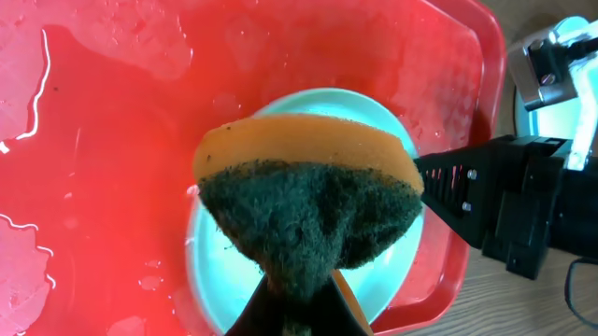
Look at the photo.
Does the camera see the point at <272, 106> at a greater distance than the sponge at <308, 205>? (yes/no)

Yes

